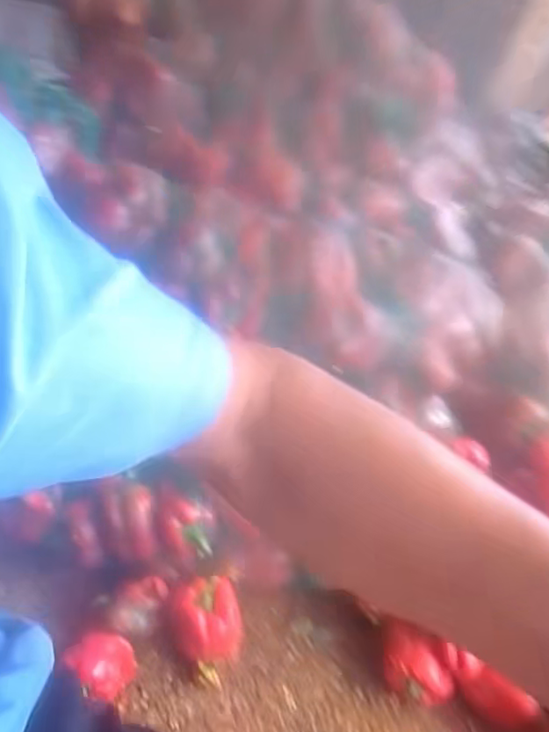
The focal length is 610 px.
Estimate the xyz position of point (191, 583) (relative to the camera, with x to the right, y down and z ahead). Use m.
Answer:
(-0.110, 0.287, 0.757)

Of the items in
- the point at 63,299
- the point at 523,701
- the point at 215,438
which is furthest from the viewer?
the point at 523,701

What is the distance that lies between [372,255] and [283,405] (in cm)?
73.7

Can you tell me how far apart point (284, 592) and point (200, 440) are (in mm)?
611

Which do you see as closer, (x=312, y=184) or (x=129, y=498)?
(x=129, y=498)

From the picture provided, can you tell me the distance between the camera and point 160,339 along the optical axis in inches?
8.63

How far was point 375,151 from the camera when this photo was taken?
115.7 centimetres

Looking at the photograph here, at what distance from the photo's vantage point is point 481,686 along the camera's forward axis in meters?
0.680

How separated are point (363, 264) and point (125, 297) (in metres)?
0.758

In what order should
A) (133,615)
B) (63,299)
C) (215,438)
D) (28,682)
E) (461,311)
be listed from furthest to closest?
(461,311)
(133,615)
(28,682)
(215,438)
(63,299)

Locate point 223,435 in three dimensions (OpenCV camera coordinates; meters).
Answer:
(-0.025, 0.033, 0.281)

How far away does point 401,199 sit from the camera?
3.963 ft

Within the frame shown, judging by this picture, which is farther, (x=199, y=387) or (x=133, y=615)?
(x=133, y=615)

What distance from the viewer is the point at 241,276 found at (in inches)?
33.40

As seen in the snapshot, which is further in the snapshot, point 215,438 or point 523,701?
point 523,701

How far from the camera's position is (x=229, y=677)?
0.719 metres

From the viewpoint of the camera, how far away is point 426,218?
1173 mm

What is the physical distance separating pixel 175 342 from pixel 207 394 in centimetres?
2.3

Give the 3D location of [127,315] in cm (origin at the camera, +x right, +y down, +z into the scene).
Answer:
(-5.3, -1.7, 21.7)

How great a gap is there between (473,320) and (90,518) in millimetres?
602

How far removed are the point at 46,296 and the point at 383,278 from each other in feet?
2.497

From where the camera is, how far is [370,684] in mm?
733

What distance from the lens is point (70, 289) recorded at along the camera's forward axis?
0.209 meters
